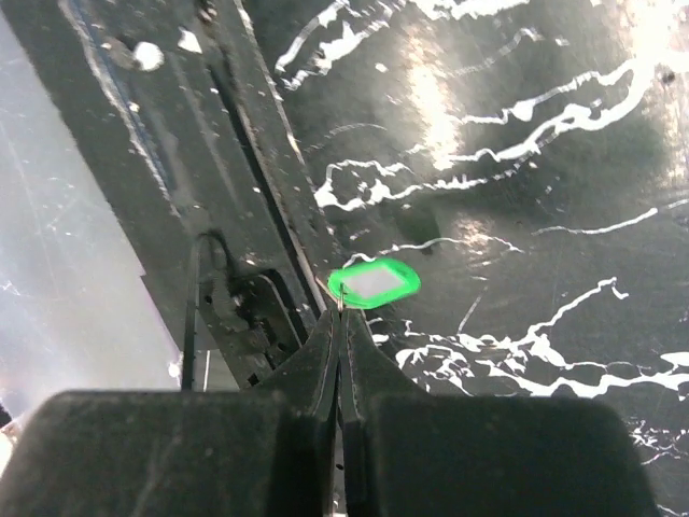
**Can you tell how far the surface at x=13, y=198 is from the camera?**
That's 32.1 cm.

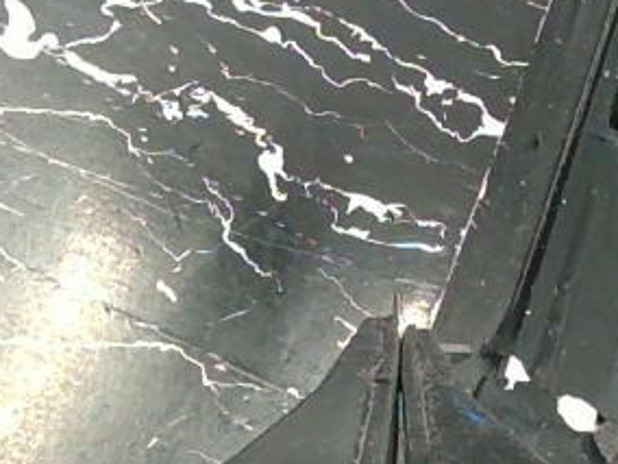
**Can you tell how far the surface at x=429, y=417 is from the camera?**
That's 9.8 cm.

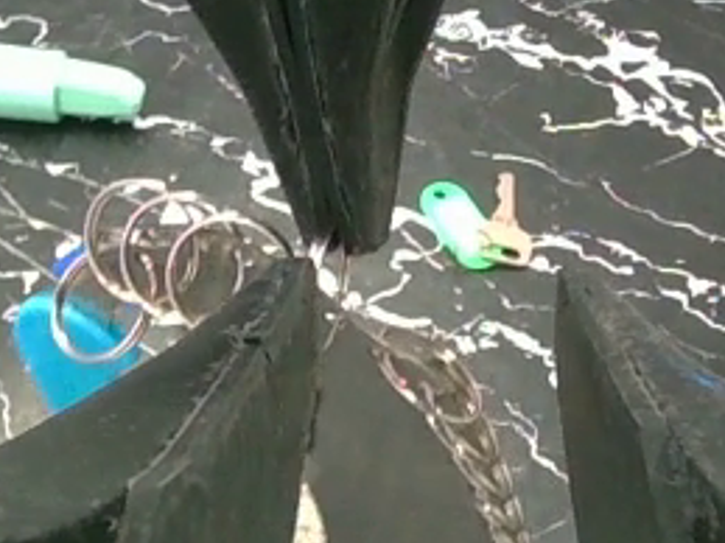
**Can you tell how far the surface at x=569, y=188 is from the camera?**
That's 50.0 cm.

